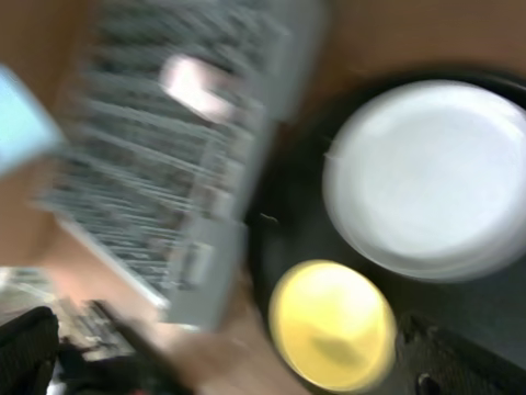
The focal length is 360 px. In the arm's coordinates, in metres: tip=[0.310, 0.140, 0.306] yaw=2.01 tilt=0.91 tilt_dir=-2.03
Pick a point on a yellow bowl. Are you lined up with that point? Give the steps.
Yellow bowl: pixel (331, 316)
Where the gripper would land, going straight down: (438, 296)
Offset right in the picture ≈ -0.107 m
Offset up in the picture ≈ -0.024 m
Picture right, in the arm's axes = (cos(yaw), sin(yaw)) = (cos(2.01), sin(2.01)) = (-0.425, 0.905)
Picture up, in the arm's axes = (-sin(yaw), cos(yaw)) = (-0.905, -0.425)
Move = offset right * picture right + offset up * picture up = -0.107 * (-0.425, 0.905) + (-0.024) * (-0.905, -0.425) = (0.067, -0.087) m
Target = tip + move = (0.310, 0.140) + (0.067, -0.087) = (0.377, 0.053) m
Length of the move = sqrt(0.067^2 + (-0.087)^2) = 0.110 m
Lined up (within 0.02 m)? 0.110 >= 0.02, so no
